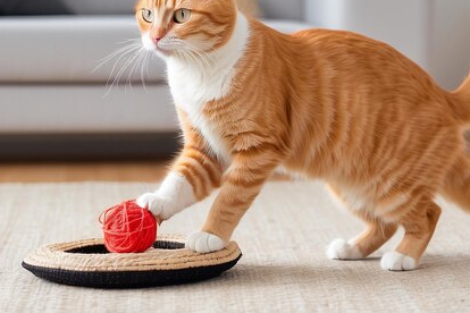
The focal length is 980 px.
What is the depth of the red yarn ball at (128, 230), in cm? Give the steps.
Edges: (100, 224), (158, 224)
Real size ≈ 9.5 cm
Size in pixels = 158 − 100 = 58 px
Distance from the camera = focal length × real size ÷ size in pixels = 980 × 9.5 ÷ 58 = 160.5 cm
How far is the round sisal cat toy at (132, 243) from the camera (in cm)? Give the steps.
Edges: (21, 264), (242, 254)
Real size ≈ 36.1 cm
Size in pixels = √((242 − 21)² + (264 − 254)²) = 221 px
Distance from the camera = focal length × real size ÷ size in pixels = 980 × 36.1 ÷ 221 = 160.1 cm
